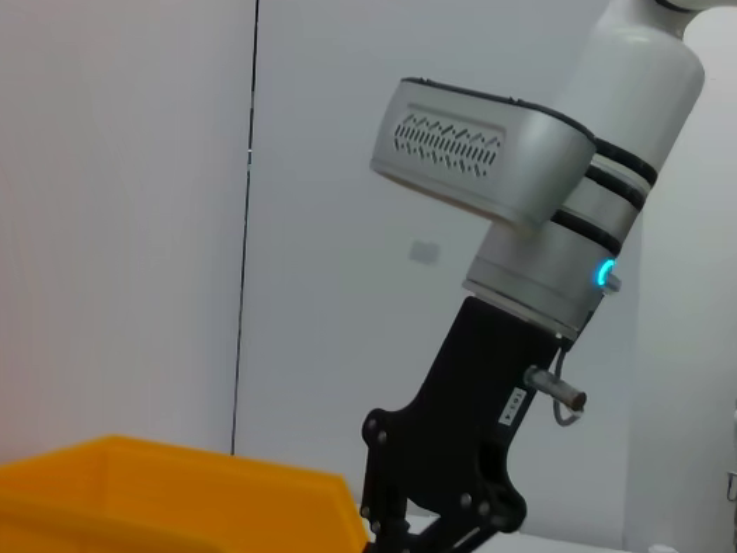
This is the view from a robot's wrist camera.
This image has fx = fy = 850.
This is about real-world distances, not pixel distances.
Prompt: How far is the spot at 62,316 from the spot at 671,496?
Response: 2.244 metres

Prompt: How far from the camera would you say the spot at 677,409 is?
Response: 2.488 metres

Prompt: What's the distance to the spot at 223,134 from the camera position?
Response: 0.842 metres

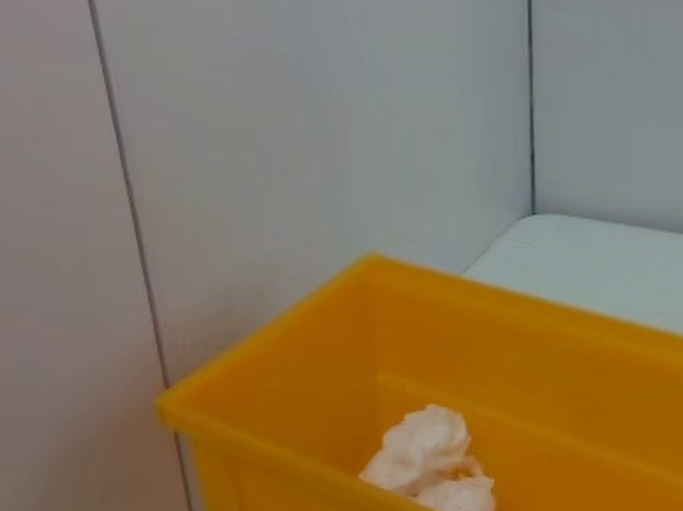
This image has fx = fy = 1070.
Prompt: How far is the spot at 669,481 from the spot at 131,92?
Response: 0.263 metres

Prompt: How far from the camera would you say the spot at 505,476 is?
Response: 0.482 metres

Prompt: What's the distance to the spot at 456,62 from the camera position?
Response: 0.656 metres

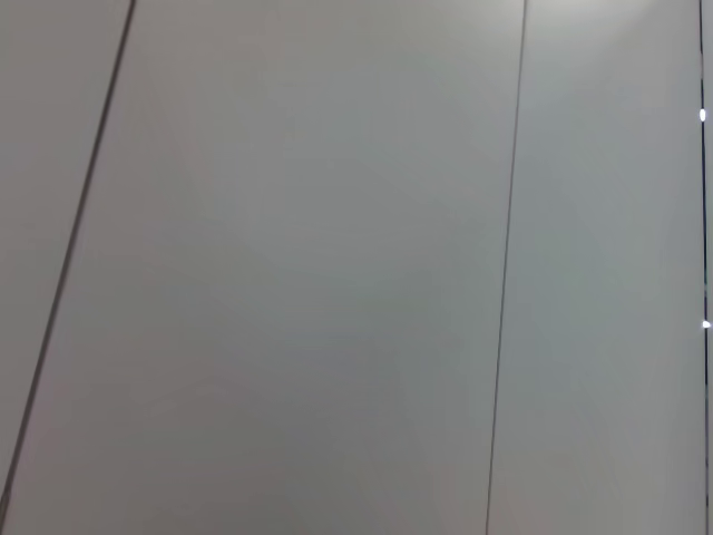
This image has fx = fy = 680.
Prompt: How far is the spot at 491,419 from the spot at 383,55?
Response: 0.345 metres

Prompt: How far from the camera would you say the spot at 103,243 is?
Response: 0.435 metres

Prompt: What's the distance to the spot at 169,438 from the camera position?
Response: 0.440 metres

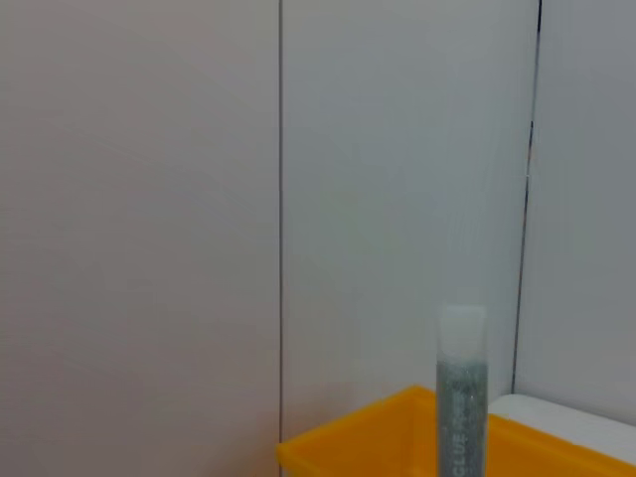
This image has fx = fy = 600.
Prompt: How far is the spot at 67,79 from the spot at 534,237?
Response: 0.552 metres

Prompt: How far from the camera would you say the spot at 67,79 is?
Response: 0.283 metres

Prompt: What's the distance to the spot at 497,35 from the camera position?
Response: 0.588 metres

